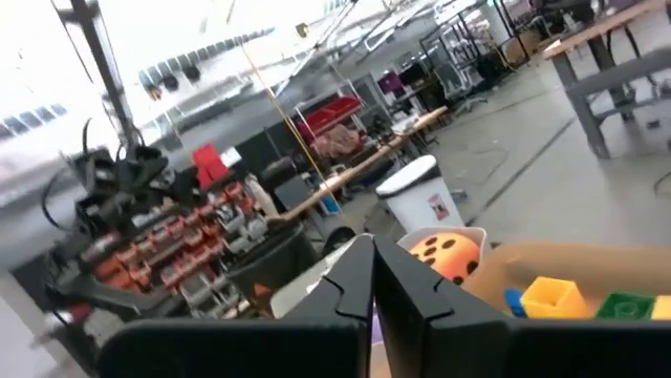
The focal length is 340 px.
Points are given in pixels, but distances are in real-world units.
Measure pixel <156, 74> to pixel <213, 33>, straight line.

approx. 81.2 cm

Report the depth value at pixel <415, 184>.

approx. 219.6 cm

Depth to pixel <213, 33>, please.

approx. 395.4 cm

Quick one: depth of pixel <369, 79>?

approx. 496.1 cm

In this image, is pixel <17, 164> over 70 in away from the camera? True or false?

true

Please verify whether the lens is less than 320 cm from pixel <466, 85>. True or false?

false

